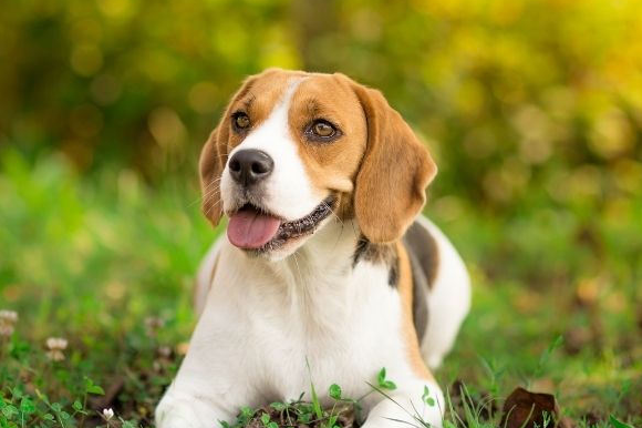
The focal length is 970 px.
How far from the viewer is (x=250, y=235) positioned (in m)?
3.43

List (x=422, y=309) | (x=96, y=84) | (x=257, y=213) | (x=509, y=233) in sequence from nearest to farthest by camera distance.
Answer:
1. (x=257, y=213)
2. (x=422, y=309)
3. (x=509, y=233)
4. (x=96, y=84)

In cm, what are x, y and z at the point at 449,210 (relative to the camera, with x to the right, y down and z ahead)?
(119, -4, 909)

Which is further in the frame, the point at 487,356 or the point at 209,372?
the point at 487,356

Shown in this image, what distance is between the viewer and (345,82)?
3799 mm

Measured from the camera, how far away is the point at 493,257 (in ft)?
25.3

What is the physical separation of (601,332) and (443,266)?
124cm

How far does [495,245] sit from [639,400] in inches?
144

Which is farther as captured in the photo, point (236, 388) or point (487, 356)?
point (487, 356)

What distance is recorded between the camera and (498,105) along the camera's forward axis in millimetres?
9540

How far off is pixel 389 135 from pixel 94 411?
5.18 feet

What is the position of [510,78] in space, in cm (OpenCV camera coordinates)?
(183, -131, 944)

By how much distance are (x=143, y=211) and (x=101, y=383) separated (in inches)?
145

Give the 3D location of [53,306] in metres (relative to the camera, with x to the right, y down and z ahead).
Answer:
(-1.47, 0.51, 5.31)

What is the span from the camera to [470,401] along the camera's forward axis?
385cm

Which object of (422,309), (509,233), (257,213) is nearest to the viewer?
(257,213)

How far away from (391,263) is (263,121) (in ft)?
2.61

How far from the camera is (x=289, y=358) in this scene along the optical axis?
11.9 feet

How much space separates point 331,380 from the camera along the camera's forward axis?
363 centimetres

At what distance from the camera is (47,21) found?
9531mm

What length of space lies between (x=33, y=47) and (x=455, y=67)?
424 centimetres

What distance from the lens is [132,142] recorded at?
998 cm
